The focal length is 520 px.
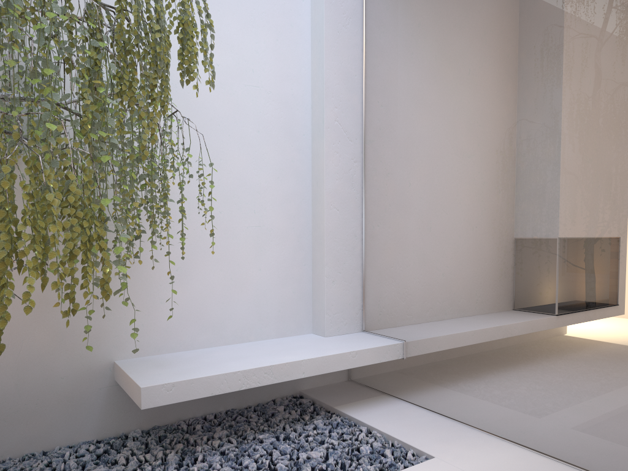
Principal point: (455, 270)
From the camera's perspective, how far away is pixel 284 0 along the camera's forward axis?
3.34m

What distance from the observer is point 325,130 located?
338 cm

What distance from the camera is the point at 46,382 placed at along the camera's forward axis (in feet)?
8.63

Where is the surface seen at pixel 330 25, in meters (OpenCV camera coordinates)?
(-0.87, -1.59, 3.36)

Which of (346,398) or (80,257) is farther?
(346,398)

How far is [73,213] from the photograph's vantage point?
4.82 feet

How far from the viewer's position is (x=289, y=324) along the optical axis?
348 centimetres

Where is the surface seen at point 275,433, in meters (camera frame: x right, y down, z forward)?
(-1.01, 0.91, 2.87)

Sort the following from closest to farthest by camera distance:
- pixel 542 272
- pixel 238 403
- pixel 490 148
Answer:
pixel 542 272 < pixel 490 148 < pixel 238 403

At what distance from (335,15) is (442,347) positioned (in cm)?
228

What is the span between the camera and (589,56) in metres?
2.21

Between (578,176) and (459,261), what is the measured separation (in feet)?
2.86

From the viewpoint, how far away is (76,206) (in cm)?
146

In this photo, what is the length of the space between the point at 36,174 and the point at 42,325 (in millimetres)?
1505

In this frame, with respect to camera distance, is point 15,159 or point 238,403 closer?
point 15,159

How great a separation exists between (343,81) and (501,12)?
51.5 inches

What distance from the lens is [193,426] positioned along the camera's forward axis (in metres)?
2.95

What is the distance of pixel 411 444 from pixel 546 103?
1785 mm

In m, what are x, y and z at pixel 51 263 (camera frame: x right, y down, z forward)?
(-1.05, -0.02, 1.32)

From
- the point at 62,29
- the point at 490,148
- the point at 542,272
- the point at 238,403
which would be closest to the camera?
the point at 62,29

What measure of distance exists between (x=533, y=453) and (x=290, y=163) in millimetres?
2385

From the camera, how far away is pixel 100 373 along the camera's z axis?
2781 millimetres

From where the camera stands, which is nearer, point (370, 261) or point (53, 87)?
point (53, 87)
